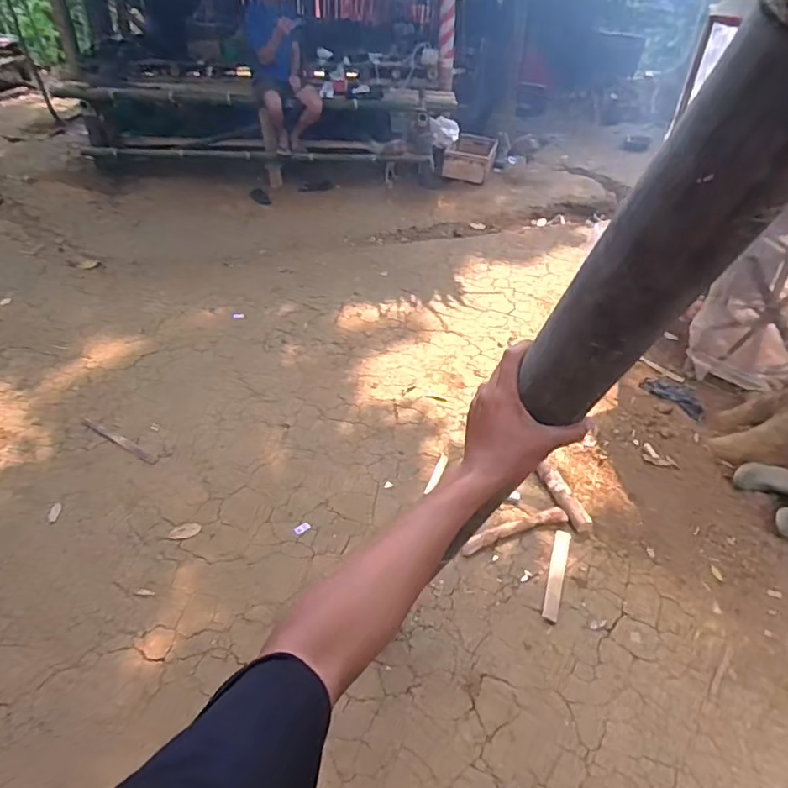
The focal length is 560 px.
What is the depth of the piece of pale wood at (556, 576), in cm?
174.9
